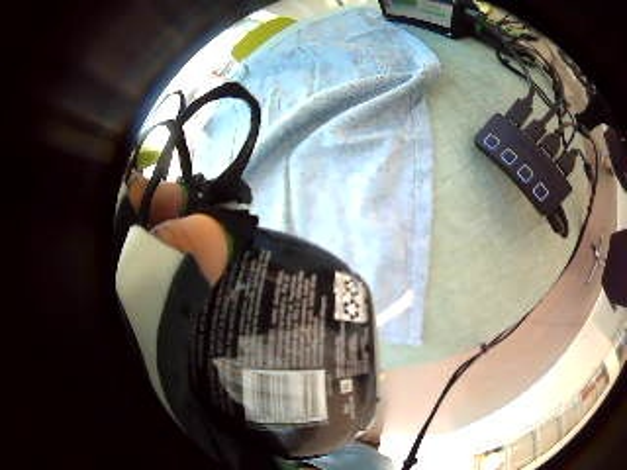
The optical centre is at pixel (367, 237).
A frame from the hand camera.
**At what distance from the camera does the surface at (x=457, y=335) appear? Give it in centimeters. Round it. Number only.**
15

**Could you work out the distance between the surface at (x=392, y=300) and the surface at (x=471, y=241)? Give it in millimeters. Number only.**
95

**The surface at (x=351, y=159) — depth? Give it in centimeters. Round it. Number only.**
13

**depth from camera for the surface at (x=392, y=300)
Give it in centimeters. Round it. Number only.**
15

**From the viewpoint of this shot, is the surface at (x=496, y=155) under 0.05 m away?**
Nope

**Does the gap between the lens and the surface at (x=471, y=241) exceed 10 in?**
Nope

